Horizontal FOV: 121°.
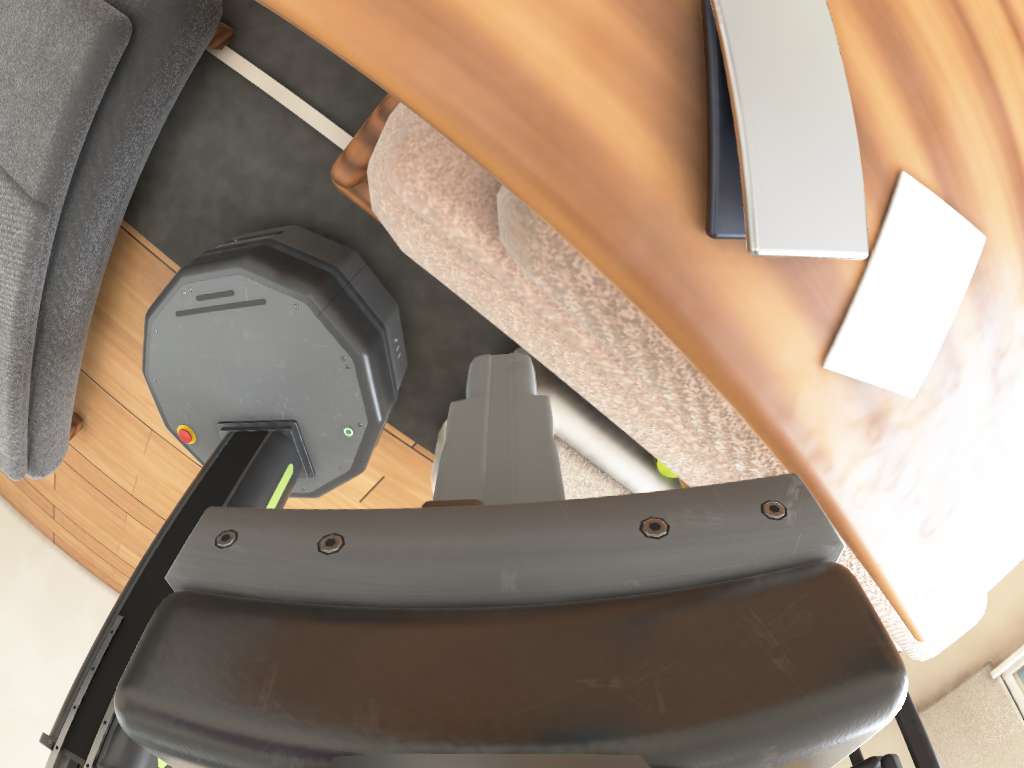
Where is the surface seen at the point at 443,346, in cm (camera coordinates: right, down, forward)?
(-14.6, -8.0, 102.8)

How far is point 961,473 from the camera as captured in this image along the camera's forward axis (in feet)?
0.789

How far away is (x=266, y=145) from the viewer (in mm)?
799

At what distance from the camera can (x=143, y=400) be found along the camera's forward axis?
1.108 metres

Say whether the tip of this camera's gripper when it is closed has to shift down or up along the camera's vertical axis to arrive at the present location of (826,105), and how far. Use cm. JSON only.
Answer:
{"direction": "up", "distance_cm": 9.1}

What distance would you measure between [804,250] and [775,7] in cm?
8.7

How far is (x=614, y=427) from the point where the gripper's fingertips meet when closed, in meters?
0.829

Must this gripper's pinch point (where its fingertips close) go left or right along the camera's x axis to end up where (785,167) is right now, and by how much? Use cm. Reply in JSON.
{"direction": "right", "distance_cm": 8.8}

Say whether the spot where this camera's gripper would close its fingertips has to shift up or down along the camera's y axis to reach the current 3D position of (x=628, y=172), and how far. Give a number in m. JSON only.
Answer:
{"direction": "up", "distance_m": 0.074}

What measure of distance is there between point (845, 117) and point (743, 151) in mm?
46

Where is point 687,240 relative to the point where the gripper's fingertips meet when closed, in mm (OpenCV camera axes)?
(69, -53, 6)

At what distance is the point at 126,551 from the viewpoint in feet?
4.799

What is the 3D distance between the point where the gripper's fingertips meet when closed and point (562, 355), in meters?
0.398

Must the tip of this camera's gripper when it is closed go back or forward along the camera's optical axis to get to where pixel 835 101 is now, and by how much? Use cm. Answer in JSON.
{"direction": "back", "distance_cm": 4.6}

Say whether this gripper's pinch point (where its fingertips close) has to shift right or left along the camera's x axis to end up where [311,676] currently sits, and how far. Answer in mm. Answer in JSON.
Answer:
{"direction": "left", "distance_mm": 22}

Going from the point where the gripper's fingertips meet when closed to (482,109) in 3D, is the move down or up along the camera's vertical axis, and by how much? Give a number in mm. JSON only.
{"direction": "up", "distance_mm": 92}

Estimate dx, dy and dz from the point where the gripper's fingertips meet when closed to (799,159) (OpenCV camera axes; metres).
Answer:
(0.094, -0.070, -0.041)

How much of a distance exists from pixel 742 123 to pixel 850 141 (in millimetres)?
43

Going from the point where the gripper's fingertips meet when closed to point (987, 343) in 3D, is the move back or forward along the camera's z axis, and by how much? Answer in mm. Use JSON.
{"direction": "forward", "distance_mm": 25}

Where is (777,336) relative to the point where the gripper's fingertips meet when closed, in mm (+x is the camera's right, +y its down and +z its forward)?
(119, -19, 25)
